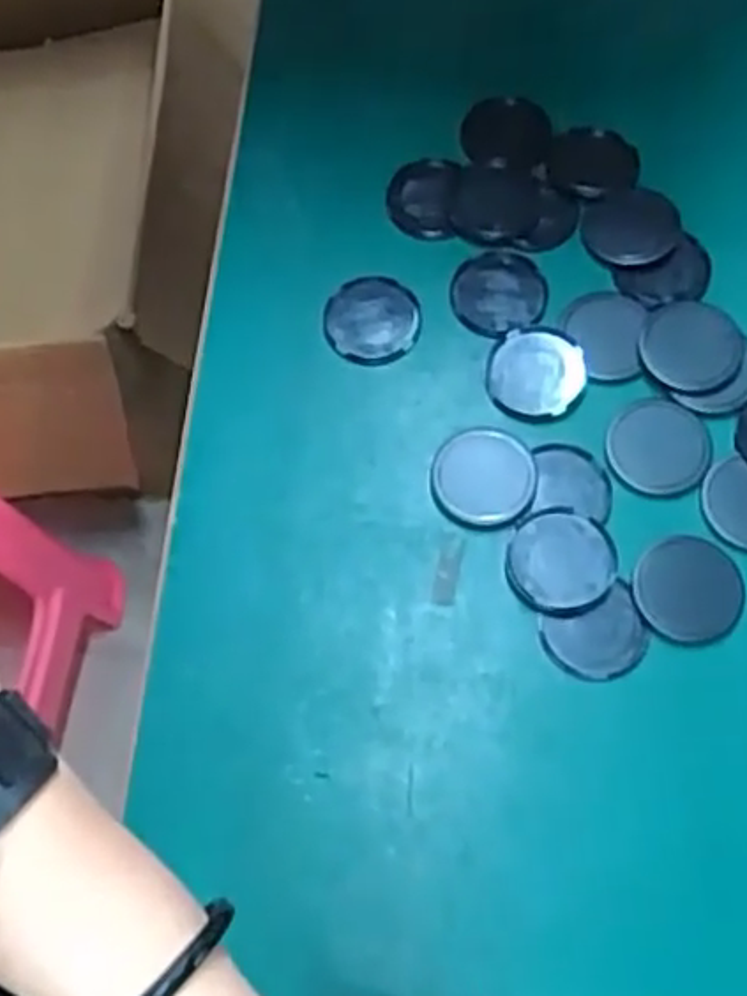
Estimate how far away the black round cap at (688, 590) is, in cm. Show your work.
Opposite edges: (632, 590), (745, 590)
Physical size ≈ 5.3 cm
Size in pixels = 745 − 632 = 113 px
Focal length ≈ 1090 px
Depth = focal length × physical size / size in pixels = 1090 × 5.3 / 113 = 51.1 cm
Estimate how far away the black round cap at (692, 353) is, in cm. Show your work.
Opposite edges: (638, 347), (746, 347)
Physical size ≈ 5.5 cm
Size in pixels = 746 − 638 = 108 px
Depth = focal length × physical size / size in pixels = 1090 × 5.5 / 108 = 55.5 cm
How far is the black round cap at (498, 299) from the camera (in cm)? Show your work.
Opposite edges: (449, 294), (548, 294)
Physical size ≈ 5.3 cm
Size in pixels = 548 − 449 = 99 px
Depth = focal length × physical size / size in pixels = 1090 × 5.3 / 99 = 58.4 cm
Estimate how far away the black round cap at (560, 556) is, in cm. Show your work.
Opposite edges: (504, 562), (617, 562)
Physical size ≈ 5.4 cm
Size in pixels = 617 − 504 = 113 px
Depth = focal length × physical size / size in pixels = 1090 × 5.4 / 113 = 52.1 cm
